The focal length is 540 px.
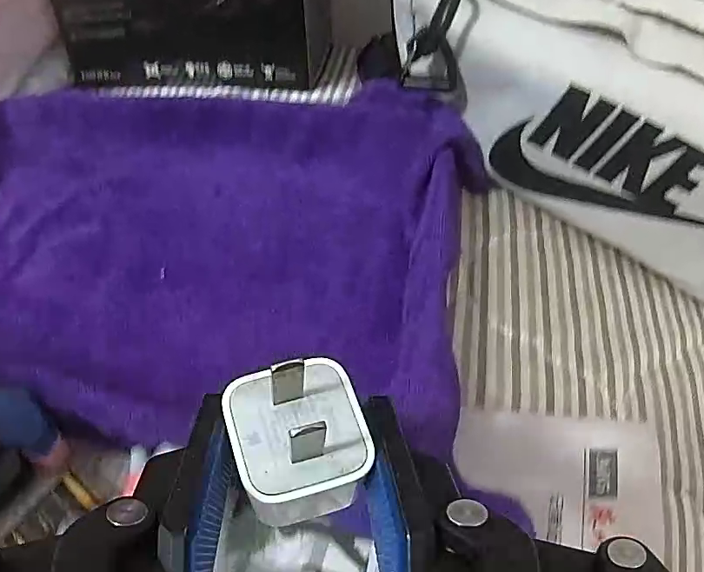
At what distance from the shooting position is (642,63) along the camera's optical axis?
204 millimetres

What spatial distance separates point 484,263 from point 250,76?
229 millimetres

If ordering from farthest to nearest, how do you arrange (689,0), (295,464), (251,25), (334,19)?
(334,19) > (251,25) > (689,0) > (295,464)

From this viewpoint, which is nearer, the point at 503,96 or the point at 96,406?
the point at 96,406

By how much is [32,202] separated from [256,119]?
0.508ft

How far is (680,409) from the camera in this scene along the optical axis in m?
0.212

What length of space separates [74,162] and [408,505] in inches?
13.12

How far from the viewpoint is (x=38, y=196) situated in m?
0.299

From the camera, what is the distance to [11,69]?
350mm

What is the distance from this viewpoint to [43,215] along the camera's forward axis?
0.286 m

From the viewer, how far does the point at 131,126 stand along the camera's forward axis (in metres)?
0.319

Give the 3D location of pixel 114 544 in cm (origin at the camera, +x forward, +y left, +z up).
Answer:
(6.4, 3.3, -3.7)

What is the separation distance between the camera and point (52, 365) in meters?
0.220

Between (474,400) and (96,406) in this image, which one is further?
(474,400)

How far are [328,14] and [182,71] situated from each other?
0.423 ft

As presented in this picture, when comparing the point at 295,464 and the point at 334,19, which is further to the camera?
the point at 334,19

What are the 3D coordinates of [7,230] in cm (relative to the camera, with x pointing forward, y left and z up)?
(27.8, 21.1, 3.4)

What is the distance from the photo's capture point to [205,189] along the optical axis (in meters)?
0.300

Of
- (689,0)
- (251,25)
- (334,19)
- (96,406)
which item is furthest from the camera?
(334,19)

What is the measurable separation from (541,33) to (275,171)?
16.9 cm

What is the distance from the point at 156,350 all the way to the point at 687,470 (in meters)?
0.246

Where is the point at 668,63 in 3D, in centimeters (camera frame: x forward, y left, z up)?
(19.7, -14.7, 9.9)

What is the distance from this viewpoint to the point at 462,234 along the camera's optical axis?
28.4 cm
